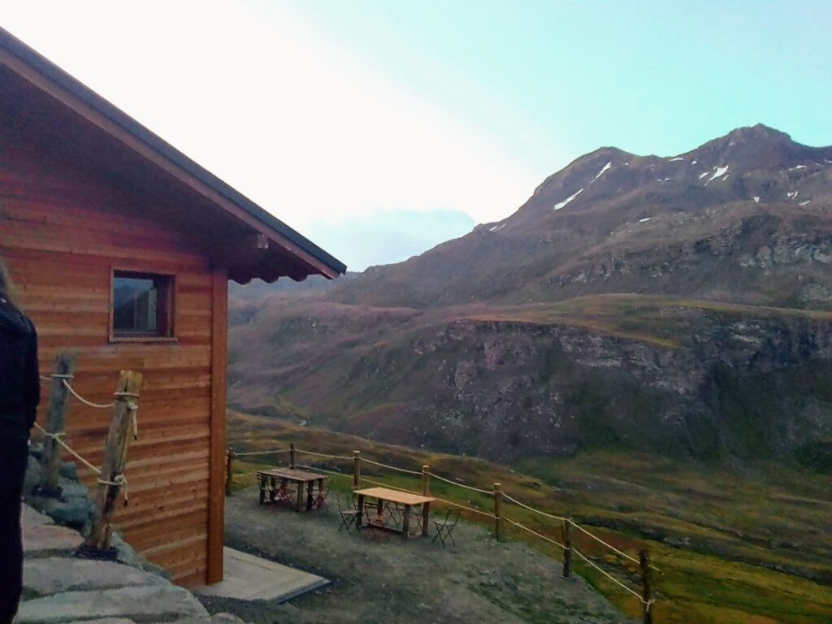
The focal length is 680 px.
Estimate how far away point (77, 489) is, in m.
6.92
